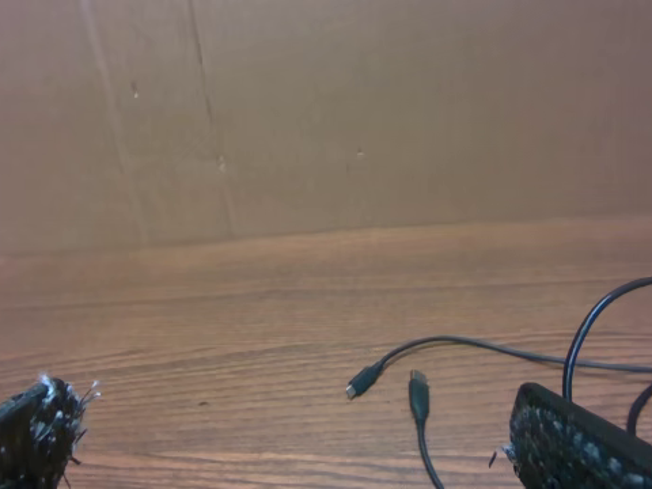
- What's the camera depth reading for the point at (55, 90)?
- 57.7 centimetres.
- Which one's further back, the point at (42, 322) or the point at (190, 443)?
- The point at (42, 322).
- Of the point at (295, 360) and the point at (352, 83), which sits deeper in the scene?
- The point at (352, 83).
